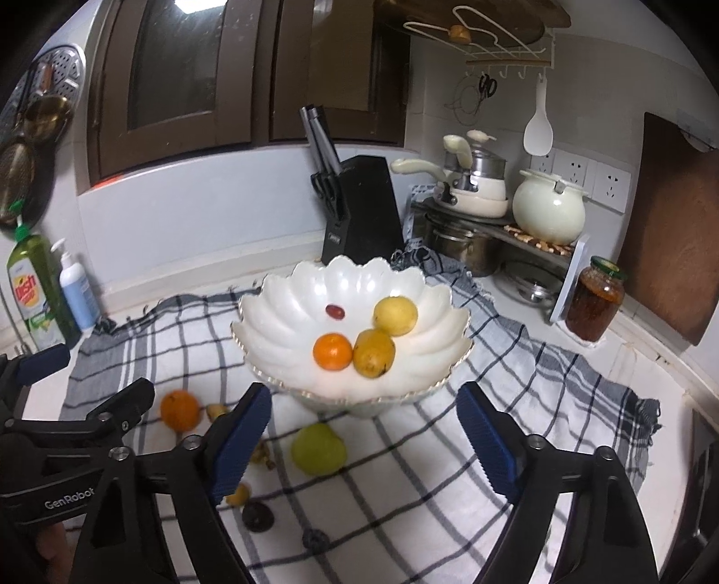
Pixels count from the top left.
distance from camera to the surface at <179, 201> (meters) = 0.40
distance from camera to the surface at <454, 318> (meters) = 0.35
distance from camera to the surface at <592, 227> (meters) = 0.44
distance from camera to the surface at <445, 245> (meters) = 0.56
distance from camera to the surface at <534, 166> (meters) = 0.51
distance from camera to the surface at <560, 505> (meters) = 0.17
